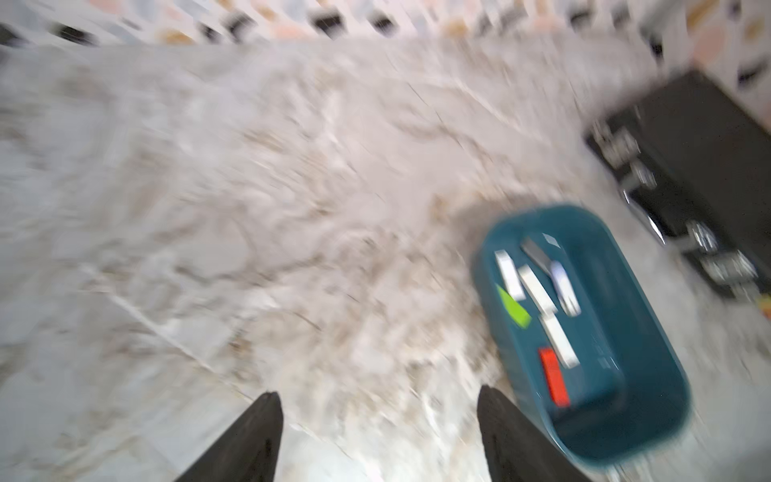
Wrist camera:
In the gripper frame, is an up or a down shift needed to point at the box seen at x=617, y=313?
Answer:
You'd move down.
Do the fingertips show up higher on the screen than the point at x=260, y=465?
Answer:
Yes.
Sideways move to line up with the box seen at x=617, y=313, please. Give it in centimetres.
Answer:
I'd say 27.2 cm to the right.
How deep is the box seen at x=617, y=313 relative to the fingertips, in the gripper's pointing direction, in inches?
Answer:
7.2 in ahead.
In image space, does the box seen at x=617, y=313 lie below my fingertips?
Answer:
No.
